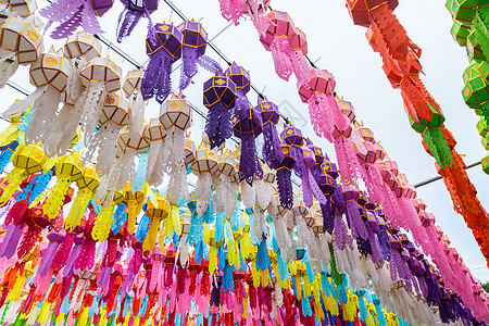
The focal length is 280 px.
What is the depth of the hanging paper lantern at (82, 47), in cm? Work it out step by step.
Endpoints: (63, 46), (101, 46)
True span ≈ 29.1 cm
Apparent span = 101 − 63 = 38 px
Distance from the camera = focal length × true span / apparent span = 280 × 29.1 / 38 = 214.4 cm
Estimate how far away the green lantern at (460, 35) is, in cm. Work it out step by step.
Endpoints: (467, 25), (459, 45)
True span ≈ 14.7 cm
Apparent span = √((467 − 459)² + (45 − 25)²) = 22 px
Distance from the camera = focal length × true span / apparent span = 280 × 14.7 / 22 = 187.1 cm
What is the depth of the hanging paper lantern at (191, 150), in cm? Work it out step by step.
Endpoints: (186, 137), (186, 166)
True span ≈ 31.1 cm
Apparent span = 166 − 137 = 29 px
Distance from the camera = focal length × true span / apparent span = 280 × 31.1 / 29 = 300.3 cm
